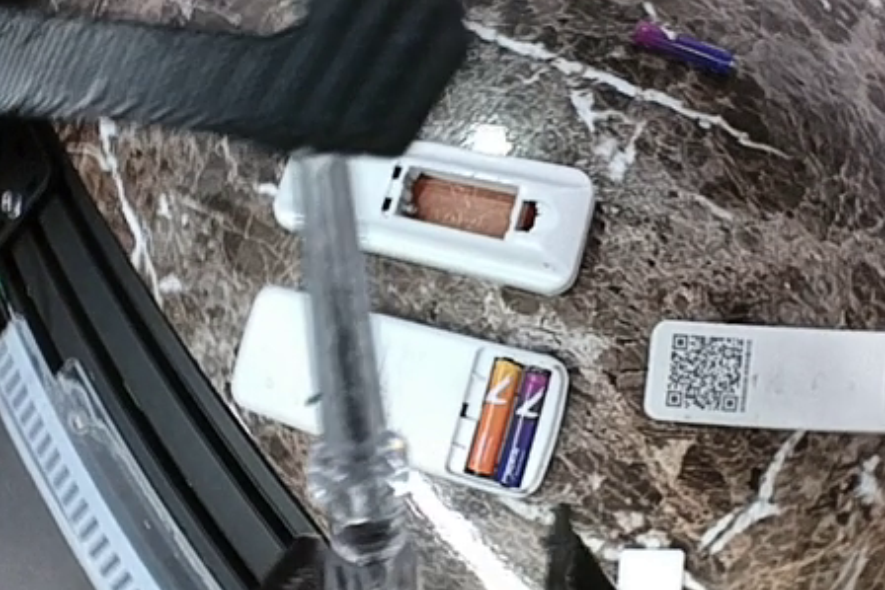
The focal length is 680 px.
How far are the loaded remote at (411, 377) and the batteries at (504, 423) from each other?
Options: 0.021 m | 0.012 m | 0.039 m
0.039 m

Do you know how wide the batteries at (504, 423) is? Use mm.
20 mm.

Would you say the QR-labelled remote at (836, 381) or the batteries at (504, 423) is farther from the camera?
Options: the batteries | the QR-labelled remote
the batteries

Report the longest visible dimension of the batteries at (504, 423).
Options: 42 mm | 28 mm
42 mm

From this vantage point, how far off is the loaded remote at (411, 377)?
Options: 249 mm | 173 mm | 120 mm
249 mm

